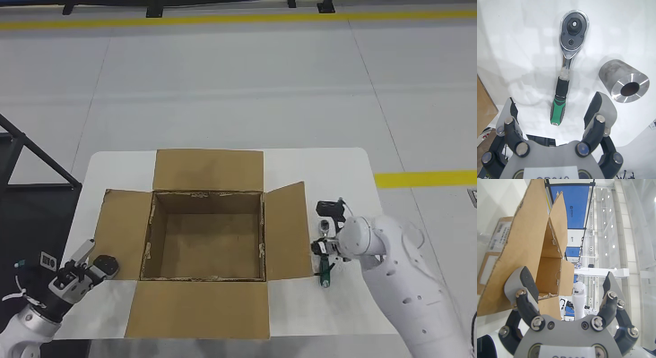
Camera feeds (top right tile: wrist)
### How long do you think the short metal cylinder seen at (624, 82) is?
5.9 cm.

### Quick one: is the short metal cylinder seen at (624, 82) under 3.1 cm wide? Answer yes or no.
No.

### Where along the depth axis is the ratchet wrench seen at (567, 56), counting from the camera?
10.4 cm.

### What distance separates the short metal cylinder seen at (624, 82) from the camera?
8.1 cm.

